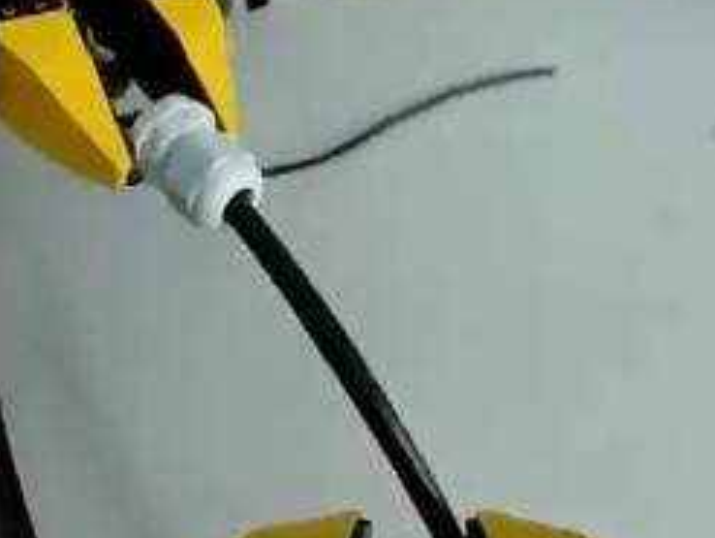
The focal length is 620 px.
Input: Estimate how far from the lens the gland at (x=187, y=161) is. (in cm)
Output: Roughly 12.2cm
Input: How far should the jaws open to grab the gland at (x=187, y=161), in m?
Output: Roughly 0.019m
